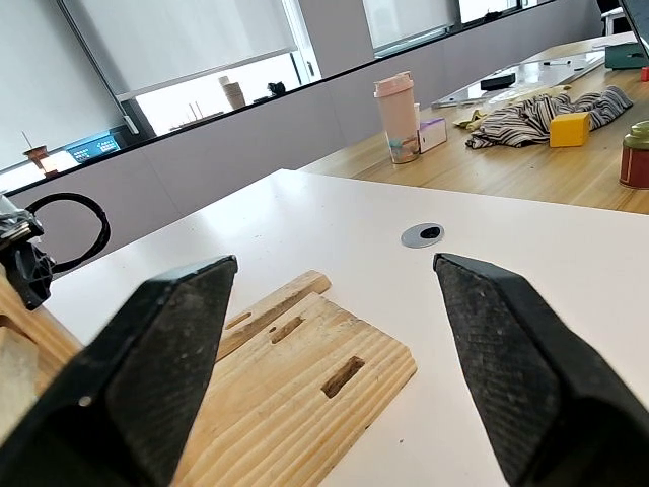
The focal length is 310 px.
In camera coordinates, the point at (244, 373) has a depth of 26.6 centimeters.
Looking at the point at (303, 470) and the point at (544, 448), what sits nearer the lens is the point at (544, 448).
Between the point at (271, 178) and the point at (386, 429), the one that lies farther from the camera is the point at (271, 178).
Depth comparison of the point at (283, 412) and the point at (629, 152): the farther is the point at (629, 152).
In the real scene, the point at (244, 373) and the point at (271, 178) are separated by 80.1 centimeters, point to point.
